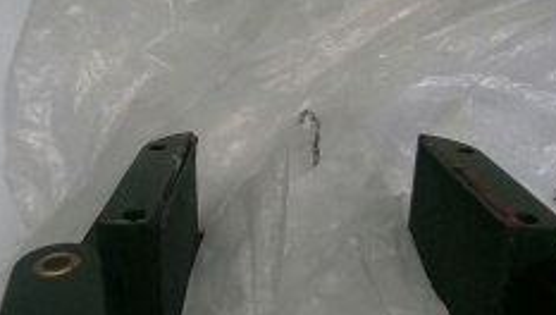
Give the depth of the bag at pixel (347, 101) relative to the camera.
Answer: Approximately 11.2 cm
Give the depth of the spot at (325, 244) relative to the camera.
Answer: Approximately 9.6 cm
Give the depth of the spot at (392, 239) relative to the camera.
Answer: Approximately 9.7 cm
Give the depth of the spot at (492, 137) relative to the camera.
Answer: Approximately 12.2 cm
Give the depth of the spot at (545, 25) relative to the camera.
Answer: Approximately 14.0 cm
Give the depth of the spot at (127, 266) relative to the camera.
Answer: Approximately 6.9 cm
